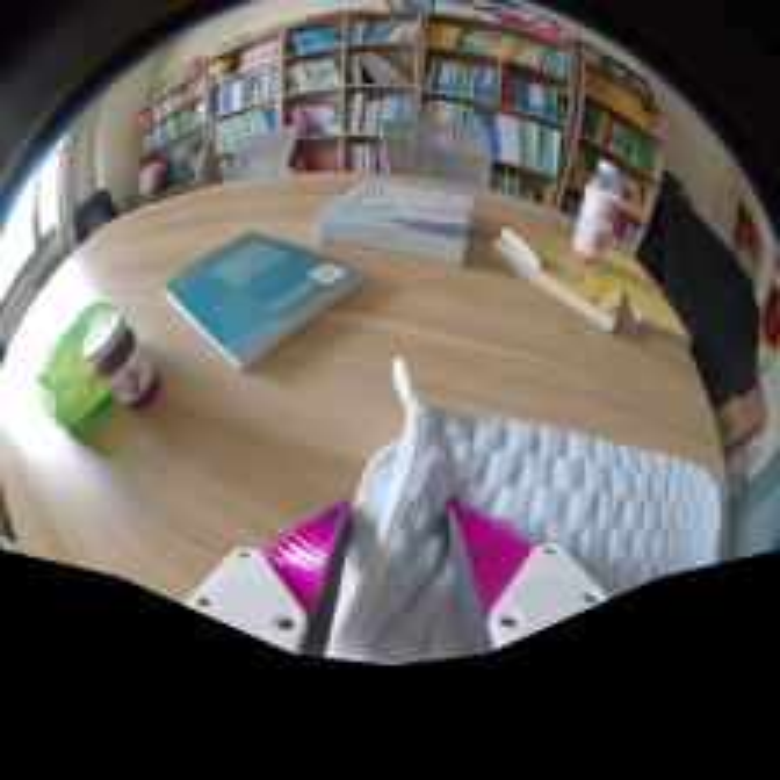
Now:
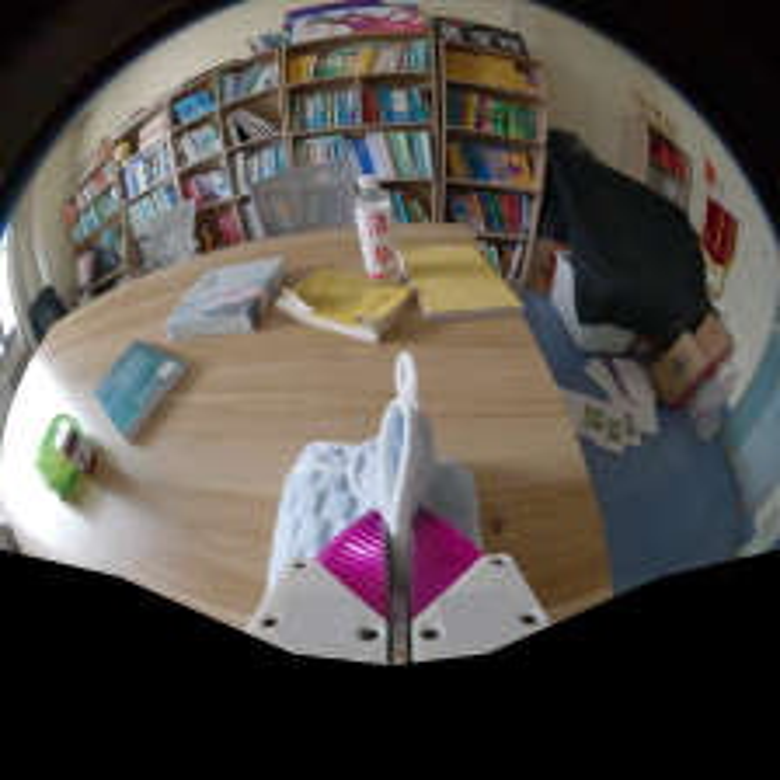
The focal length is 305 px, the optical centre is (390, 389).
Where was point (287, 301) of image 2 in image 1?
[507, 247]
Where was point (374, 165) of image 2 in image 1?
[500, 145]
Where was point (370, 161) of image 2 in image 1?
[498, 141]
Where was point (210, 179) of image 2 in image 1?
[319, 112]
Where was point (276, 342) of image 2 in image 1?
[500, 290]
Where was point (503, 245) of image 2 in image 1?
hidden
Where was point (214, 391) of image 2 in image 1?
[425, 326]
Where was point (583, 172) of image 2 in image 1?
[685, 220]
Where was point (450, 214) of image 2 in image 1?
hidden
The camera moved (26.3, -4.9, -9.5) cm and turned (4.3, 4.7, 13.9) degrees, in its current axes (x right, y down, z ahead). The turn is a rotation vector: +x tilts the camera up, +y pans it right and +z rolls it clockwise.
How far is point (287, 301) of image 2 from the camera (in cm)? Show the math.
Match in image 1: (507, 247)
Lens distortion: too large to triangulate
Depth ~ 49.1 cm
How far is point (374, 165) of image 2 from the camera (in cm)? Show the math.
Match in image 1: (500, 145)
Lens distortion: too large to triangulate
Depth ~ 136.2 cm
